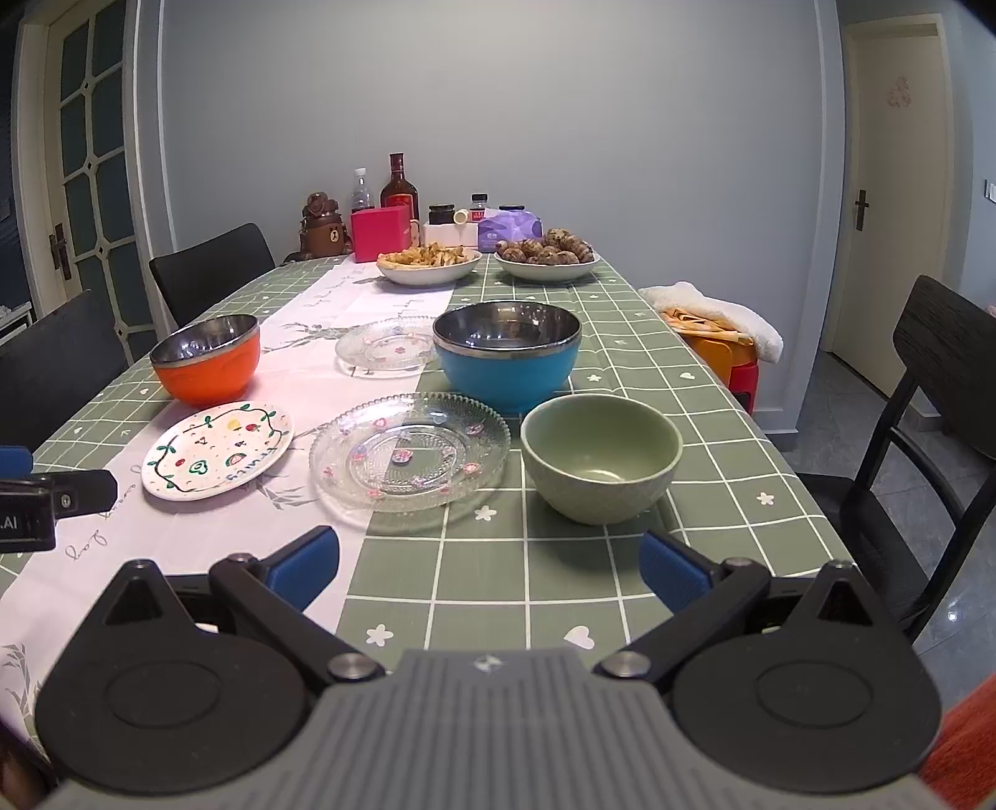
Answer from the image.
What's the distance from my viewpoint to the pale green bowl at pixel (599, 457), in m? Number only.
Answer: 0.321
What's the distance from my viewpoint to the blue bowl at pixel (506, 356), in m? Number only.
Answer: 0.352
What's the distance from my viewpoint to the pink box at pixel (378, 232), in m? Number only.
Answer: 0.977
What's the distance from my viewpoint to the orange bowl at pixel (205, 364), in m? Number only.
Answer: 0.387
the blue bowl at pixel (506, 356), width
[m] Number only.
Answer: 0.111
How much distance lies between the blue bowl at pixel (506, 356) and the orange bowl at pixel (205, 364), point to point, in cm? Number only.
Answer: 28.8
